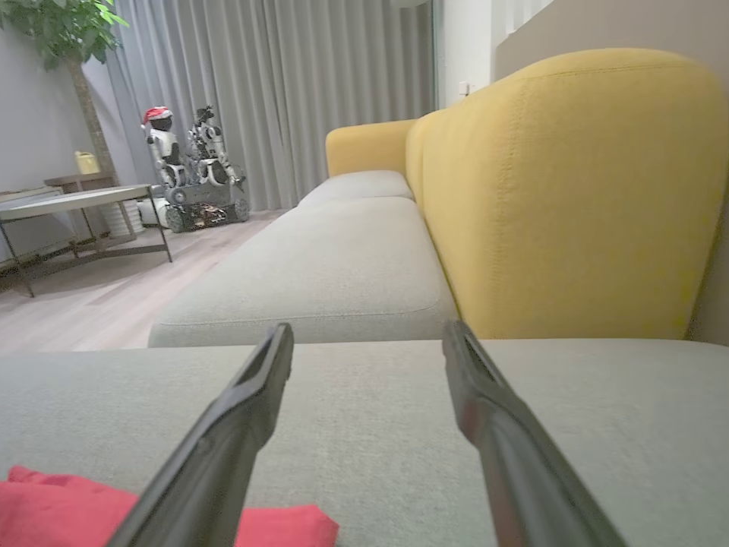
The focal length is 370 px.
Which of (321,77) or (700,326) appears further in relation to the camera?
(321,77)

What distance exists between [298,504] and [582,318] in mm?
464

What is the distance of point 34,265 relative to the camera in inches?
100.71

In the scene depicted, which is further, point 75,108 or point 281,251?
point 75,108

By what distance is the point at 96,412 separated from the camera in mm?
342

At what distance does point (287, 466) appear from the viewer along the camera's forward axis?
0.845 ft

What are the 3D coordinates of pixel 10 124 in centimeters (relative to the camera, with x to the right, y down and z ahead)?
(-239.5, -100.9, 250.8)

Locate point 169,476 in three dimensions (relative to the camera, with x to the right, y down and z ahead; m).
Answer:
(-0.033, 0.035, 0.061)

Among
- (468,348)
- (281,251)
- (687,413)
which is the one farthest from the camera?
(281,251)

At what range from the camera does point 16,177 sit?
2520mm

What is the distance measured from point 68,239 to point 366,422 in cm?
306.3

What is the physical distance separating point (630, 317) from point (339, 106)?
3.467 m

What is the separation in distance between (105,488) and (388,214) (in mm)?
1071

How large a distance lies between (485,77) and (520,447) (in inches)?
76.69

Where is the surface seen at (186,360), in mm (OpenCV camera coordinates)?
(-213, 104, 439)

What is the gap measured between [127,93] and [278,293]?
400.7 centimetres

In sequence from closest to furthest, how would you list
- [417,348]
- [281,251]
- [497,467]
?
[497,467] → [417,348] → [281,251]

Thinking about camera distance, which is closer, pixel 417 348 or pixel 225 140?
pixel 417 348

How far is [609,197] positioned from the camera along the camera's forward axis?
1.524 feet

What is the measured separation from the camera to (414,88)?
3457mm

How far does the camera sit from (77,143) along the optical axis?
10.039 feet

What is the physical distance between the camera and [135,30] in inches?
135.59

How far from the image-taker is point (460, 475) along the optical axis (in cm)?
24.1
